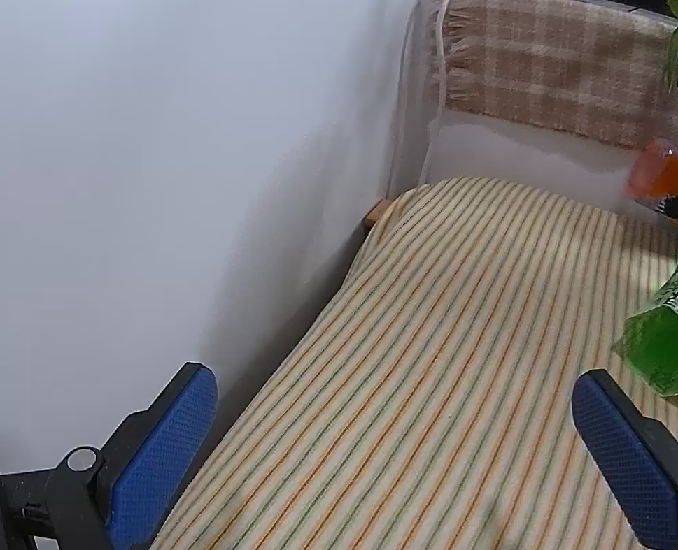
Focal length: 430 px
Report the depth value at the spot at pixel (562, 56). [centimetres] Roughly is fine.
32 centimetres

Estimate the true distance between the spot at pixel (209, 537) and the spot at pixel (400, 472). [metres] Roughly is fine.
0.10 metres

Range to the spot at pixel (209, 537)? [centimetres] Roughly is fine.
16 centimetres

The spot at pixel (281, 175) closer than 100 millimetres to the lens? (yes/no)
no

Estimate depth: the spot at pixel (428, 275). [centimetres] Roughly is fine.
30 centimetres

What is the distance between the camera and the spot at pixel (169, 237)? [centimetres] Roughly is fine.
21 centimetres

